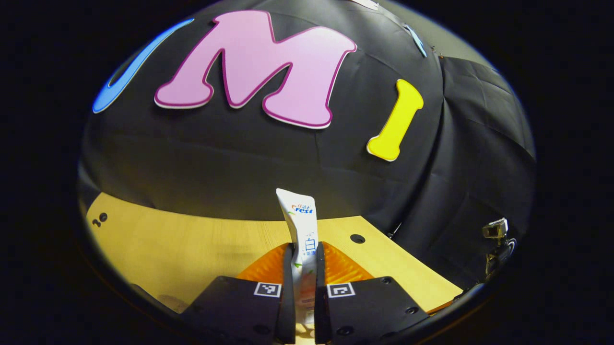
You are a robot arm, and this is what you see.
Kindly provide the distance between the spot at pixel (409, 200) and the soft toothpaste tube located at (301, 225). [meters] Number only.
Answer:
0.723
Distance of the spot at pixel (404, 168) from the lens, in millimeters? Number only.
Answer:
503
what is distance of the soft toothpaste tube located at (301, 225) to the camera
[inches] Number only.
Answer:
5.0
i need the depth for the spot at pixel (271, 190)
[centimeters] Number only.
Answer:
35.5
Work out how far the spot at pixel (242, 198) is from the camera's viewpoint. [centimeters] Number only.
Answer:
34.1
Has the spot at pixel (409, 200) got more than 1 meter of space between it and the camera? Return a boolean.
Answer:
False
